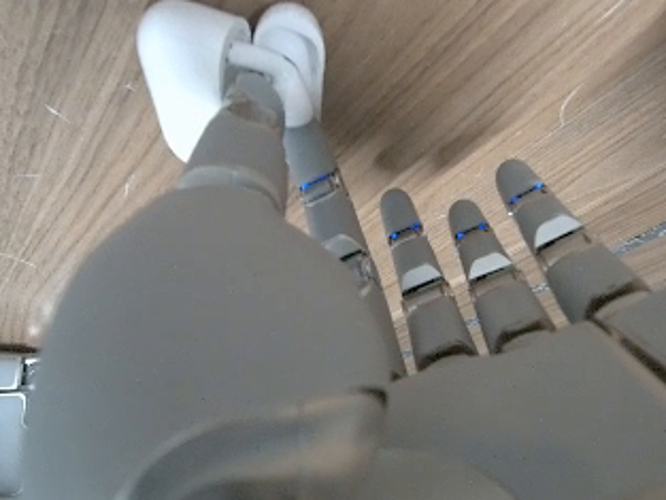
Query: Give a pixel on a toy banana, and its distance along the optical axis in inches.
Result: Toy banana not visible.
